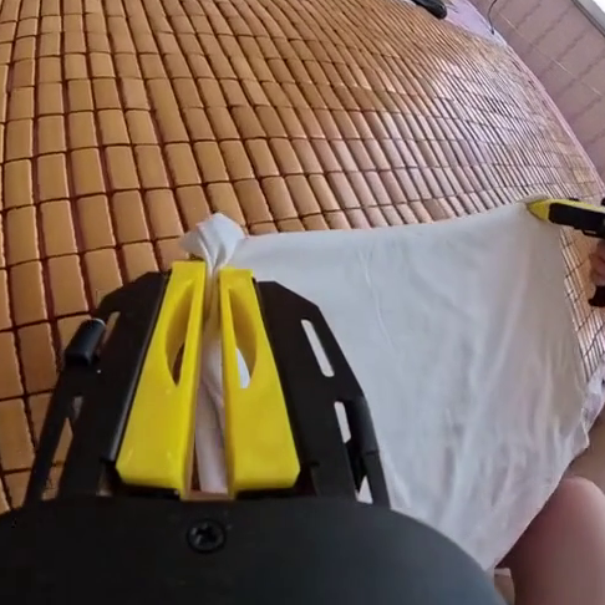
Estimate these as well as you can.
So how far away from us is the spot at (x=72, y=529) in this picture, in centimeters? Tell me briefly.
The range from the camera to the spot at (x=72, y=529) is 4.2 centimeters.
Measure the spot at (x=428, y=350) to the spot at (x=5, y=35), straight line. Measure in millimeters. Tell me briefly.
The distance from the spot at (x=428, y=350) to the spot at (x=5, y=35) is 541 millimeters.
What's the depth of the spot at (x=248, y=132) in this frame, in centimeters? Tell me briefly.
The camera is separated from the spot at (x=248, y=132) by 30.7 centimeters.
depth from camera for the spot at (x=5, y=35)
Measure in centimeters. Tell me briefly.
Measured from the camera, the spot at (x=5, y=35) is 20.3 centimeters away.
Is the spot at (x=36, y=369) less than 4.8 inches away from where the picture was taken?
No.
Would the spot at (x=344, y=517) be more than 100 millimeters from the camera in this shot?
No.
